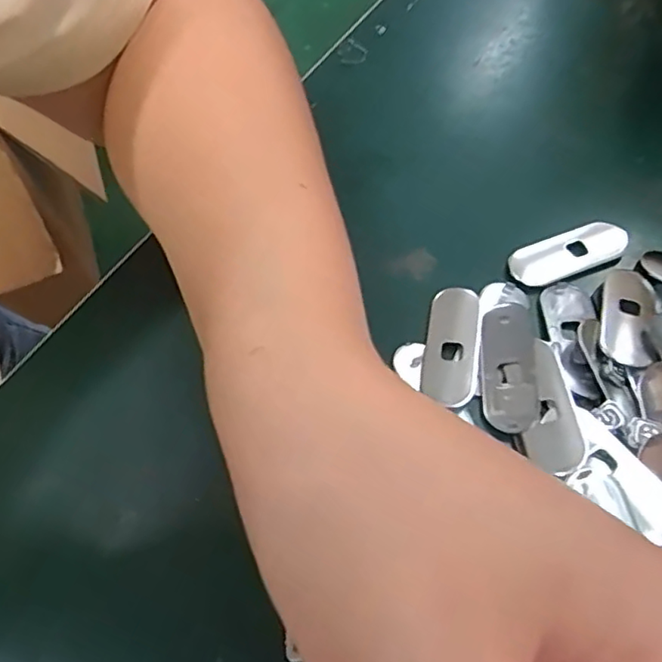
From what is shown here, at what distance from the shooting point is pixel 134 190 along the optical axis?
21.7cm

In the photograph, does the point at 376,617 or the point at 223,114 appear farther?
the point at 223,114

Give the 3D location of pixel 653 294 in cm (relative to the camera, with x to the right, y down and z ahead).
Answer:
(12.4, -1.4, 23.2)

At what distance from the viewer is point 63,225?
911mm

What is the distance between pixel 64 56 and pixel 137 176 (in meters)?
0.052

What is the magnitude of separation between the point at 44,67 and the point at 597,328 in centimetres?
22.0

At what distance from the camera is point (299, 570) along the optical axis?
95mm

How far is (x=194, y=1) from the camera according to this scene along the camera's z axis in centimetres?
22.8

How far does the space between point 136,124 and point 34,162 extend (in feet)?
2.240

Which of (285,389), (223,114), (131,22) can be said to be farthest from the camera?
(131,22)

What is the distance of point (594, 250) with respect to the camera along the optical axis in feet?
0.790

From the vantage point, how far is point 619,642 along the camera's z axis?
87 mm

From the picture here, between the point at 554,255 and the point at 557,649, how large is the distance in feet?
0.595

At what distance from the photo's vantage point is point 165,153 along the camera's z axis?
0.660 feet

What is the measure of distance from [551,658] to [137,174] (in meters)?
0.188

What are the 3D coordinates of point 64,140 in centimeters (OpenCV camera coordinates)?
(-33.9, -24.2, 76.8)

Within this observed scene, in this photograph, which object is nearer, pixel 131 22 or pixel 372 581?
pixel 372 581

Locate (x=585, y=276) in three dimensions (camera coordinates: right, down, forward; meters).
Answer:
(0.100, -0.021, 0.236)

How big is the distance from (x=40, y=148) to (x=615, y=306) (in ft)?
2.486

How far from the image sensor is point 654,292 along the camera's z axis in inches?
9.15

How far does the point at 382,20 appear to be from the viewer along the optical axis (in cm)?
32.5

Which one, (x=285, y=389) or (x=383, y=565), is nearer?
(x=383, y=565)

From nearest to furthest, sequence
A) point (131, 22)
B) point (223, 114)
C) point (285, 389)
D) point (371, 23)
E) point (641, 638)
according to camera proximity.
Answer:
point (641, 638), point (285, 389), point (223, 114), point (131, 22), point (371, 23)
